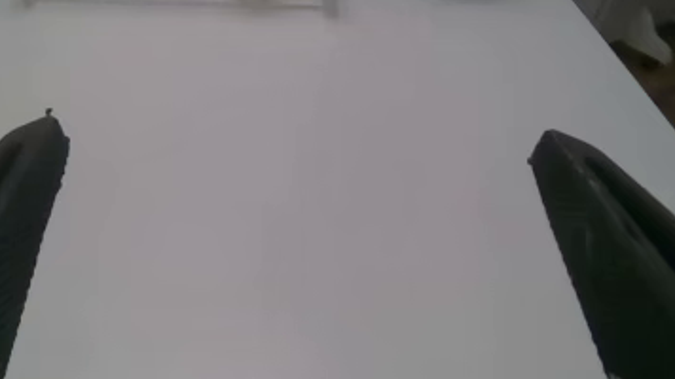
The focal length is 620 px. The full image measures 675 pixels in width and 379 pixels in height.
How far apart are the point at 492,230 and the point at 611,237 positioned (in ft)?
0.728

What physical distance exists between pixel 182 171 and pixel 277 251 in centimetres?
7.3

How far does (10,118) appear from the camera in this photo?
0.337 metres

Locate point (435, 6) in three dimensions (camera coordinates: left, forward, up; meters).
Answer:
(-0.075, 0.493, 0.144)

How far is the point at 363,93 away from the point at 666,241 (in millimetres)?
307

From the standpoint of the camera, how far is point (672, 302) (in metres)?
0.088

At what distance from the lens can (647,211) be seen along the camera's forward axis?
102 mm

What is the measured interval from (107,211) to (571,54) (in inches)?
13.43

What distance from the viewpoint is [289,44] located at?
16.86 inches

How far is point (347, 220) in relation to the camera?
12.25 inches

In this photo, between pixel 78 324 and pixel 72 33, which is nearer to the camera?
pixel 78 324

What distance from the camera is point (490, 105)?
40.2cm

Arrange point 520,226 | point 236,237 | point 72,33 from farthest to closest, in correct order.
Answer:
point 72,33 → point 520,226 → point 236,237

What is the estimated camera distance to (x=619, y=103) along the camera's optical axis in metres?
0.421

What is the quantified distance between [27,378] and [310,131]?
0.201 meters

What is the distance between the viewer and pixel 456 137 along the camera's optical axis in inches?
14.68

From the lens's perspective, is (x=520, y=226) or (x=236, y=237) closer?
(x=236, y=237)

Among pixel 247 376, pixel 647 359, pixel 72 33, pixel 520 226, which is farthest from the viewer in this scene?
pixel 72 33

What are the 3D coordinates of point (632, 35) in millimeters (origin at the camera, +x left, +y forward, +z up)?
(-788, 1778, 421)

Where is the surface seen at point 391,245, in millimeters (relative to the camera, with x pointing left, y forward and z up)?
(-25, 303, -27)

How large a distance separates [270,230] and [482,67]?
213 millimetres

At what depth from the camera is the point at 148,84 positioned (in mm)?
376

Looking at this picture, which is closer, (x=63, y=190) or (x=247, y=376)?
(x=247, y=376)
